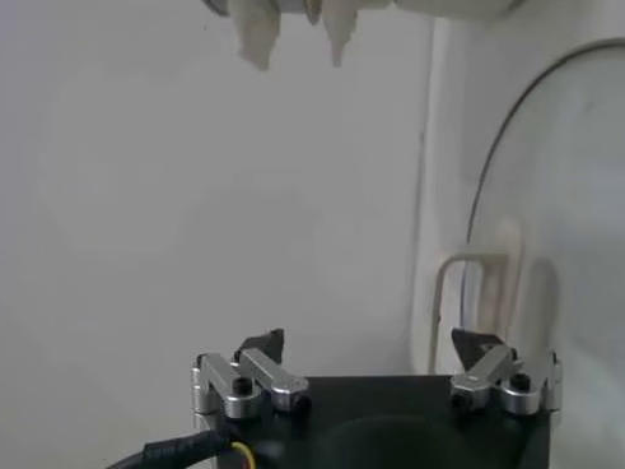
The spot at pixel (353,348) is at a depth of 0.659 metres.
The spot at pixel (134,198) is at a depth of 0.642 metres.
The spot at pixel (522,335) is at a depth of 0.257 metres.
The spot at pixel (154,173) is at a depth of 0.634 metres.
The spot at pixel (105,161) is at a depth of 0.634 metres.
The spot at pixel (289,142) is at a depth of 0.614 metres.
